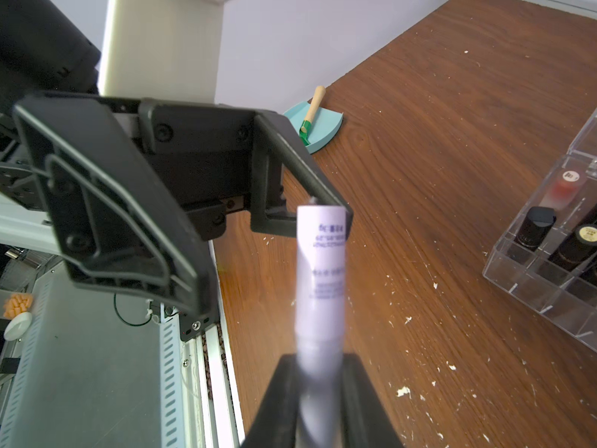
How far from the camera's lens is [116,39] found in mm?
105

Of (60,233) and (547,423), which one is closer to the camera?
(60,233)

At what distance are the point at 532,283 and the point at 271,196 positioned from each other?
0.255 meters

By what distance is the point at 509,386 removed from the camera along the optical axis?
23.3 centimetres

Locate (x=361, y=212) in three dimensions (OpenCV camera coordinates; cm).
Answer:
(10.0, -1.7, 38.9)

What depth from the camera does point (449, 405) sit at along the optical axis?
0.804 ft

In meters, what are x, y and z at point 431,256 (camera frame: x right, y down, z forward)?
(0.172, 0.039, 0.318)

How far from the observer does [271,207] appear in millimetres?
159

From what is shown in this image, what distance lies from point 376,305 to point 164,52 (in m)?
0.309

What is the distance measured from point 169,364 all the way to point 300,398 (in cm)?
40.1

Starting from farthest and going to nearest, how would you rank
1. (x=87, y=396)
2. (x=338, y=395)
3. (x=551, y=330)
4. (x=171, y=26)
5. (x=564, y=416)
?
(x=87, y=396)
(x=551, y=330)
(x=564, y=416)
(x=171, y=26)
(x=338, y=395)

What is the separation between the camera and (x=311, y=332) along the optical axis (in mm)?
91

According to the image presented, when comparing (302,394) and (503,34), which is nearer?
(302,394)

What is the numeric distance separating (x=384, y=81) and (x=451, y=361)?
1.609ft

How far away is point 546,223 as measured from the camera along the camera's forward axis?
21.3 cm

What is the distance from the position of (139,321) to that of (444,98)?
663 mm

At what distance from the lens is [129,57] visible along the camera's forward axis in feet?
0.362

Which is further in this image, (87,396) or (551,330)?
(87,396)

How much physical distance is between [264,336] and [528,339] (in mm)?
303

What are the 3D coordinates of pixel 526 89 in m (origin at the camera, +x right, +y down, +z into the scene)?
(0.358, -0.198, 0.380)

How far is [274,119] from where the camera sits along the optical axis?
0.474 feet

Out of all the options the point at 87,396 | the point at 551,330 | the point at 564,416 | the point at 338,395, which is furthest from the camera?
the point at 87,396

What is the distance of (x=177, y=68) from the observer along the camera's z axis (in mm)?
122
